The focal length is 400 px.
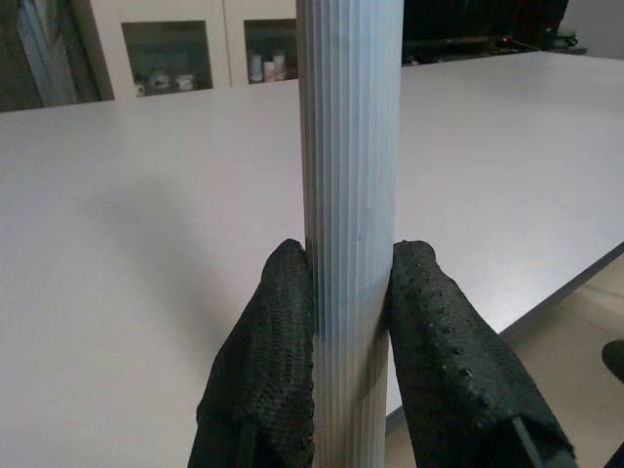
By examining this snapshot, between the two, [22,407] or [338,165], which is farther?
[22,407]

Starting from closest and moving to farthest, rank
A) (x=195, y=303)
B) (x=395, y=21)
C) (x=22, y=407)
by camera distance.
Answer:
(x=395, y=21) → (x=22, y=407) → (x=195, y=303)

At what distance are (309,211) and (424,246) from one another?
0.090 feet

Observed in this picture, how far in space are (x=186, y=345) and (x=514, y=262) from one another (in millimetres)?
237

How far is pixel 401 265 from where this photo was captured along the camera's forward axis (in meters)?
0.085

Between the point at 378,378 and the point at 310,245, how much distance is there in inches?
1.44

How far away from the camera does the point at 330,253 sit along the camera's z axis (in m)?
0.083

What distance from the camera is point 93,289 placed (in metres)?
0.258

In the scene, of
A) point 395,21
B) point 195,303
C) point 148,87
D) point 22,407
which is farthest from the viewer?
point 148,87

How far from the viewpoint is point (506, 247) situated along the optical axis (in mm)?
313

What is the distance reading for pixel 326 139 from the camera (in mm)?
76

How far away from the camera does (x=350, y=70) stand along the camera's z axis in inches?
2.80

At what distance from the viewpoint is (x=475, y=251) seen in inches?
12.06

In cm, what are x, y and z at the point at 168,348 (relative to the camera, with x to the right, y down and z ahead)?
(-8.0, 6.3, 21.9)

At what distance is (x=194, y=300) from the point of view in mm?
252

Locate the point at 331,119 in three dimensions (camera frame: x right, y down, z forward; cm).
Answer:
(0.3, -2.2, 7.5)

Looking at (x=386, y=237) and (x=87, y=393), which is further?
(x=87, y=393)

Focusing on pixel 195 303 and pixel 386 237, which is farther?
pixel 195 303

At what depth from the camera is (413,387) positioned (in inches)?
2.67

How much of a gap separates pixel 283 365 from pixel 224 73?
1342mm

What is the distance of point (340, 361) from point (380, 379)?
1.2cm

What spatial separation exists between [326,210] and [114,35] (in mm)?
1201

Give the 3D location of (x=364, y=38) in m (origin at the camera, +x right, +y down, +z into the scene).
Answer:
(0.009, -0.034, 0.069)
